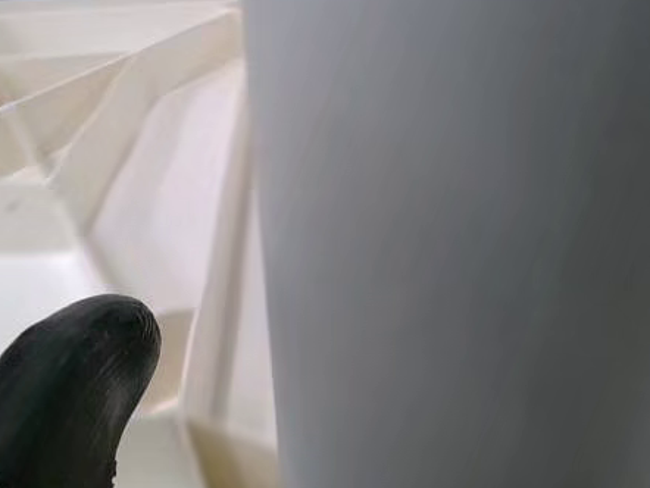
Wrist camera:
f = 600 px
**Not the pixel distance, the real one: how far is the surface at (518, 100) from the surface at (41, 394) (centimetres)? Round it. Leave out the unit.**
7

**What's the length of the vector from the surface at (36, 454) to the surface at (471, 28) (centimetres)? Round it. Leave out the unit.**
7

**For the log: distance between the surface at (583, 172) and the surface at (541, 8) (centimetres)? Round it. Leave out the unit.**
2

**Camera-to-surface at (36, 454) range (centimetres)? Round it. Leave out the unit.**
6

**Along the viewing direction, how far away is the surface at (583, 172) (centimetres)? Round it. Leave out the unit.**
7

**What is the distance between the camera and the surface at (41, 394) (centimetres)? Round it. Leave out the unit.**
6

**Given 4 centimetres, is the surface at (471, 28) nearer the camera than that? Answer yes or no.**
No.

